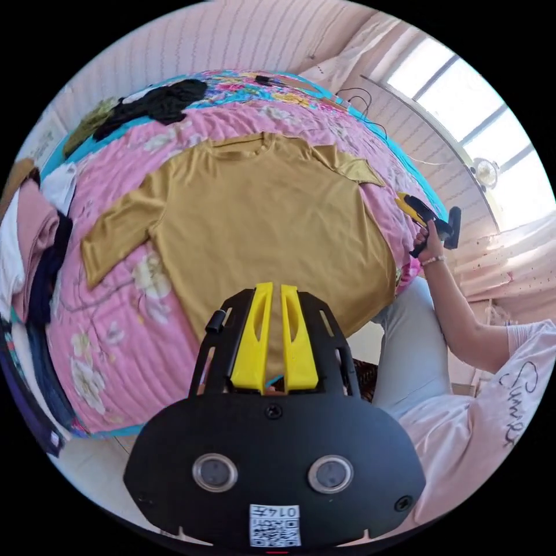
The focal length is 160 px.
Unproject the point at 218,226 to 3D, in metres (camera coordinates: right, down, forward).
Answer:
(-0.104, -0.097, 0.256)

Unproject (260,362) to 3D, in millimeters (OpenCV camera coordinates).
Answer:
(-9, 35, 68)

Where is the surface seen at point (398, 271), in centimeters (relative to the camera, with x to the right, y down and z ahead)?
(31.2, -3.2, 36.4)

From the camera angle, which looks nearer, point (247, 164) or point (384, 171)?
point (247, 164)

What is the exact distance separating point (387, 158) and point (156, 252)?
0.92 metres

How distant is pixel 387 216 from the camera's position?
368 millimetres

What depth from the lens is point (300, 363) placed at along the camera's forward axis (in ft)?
0.22

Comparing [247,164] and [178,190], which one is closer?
[178,190]

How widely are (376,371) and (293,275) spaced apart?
39.8 cm

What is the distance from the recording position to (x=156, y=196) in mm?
236

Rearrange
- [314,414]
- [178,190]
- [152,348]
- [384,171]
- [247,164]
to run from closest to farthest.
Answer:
[314,414] < [152,348] < [178,190] < [247,164] < [384,171]

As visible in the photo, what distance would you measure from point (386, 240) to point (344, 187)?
0.17 meters

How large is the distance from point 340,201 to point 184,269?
349 mm

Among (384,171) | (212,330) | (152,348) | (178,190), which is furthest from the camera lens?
(384,171)

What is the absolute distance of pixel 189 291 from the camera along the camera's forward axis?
0.736 feet

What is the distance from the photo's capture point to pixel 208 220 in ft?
0.83

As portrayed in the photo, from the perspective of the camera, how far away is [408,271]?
37.7 centimetres

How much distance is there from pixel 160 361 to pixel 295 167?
47.5 cm

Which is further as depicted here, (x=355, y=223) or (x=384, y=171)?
(x=384, y=171)

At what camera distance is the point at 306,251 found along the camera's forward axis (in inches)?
11.23

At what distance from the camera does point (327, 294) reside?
0.28m

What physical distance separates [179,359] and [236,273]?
16.1cm

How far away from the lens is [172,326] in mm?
208
